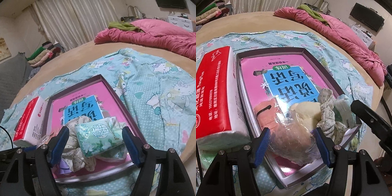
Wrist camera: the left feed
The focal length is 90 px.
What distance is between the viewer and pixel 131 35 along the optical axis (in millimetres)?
602

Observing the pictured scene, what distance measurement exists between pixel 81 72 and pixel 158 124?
0.46 metres

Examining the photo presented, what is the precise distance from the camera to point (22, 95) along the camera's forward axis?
0.70 meters

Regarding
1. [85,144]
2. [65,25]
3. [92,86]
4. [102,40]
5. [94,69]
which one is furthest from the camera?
[65,25]

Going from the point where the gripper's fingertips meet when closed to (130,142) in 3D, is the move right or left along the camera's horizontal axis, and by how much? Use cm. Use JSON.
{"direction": "right", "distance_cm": 3.5}

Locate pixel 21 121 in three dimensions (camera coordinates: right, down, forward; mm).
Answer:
(-231, 68, 205)

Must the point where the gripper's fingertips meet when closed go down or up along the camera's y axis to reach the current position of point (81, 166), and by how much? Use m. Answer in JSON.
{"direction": "down", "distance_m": 0.061}

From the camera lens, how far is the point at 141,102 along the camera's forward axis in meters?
0.22

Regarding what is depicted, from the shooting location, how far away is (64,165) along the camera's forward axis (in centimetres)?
13.0

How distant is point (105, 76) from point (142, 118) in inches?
9.77

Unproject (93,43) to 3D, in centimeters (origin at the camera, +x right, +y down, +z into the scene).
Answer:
(-5.6, -78.5, 118.4)

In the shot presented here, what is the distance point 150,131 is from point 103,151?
109 mm

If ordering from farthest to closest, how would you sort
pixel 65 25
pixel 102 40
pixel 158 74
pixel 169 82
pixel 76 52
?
pixel 65 25 → pixel 76 52 → pixel 102 40 → pixel 158 74 → pixel 169 82

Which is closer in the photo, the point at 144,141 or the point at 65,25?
the point at 144,141

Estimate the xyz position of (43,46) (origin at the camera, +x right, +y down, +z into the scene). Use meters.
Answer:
(-1.383, -1.345, 1.819)

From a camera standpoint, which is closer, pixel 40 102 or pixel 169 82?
pixel 169 82

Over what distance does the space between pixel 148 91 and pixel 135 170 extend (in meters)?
0.20

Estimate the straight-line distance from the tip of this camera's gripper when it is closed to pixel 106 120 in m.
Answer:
0.03

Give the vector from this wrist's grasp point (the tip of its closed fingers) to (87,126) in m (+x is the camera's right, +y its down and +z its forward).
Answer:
(-0.014, -0.002, 0.004)

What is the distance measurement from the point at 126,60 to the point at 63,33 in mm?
2620

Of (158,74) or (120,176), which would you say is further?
(158,74)

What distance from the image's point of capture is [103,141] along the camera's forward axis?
0.388 feet

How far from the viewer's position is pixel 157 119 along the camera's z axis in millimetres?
169

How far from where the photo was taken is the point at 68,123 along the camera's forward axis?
14.8 centimetres

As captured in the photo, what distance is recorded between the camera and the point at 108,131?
0.421 ft

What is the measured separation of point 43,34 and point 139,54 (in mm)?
2843

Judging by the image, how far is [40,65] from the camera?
5.227 ft
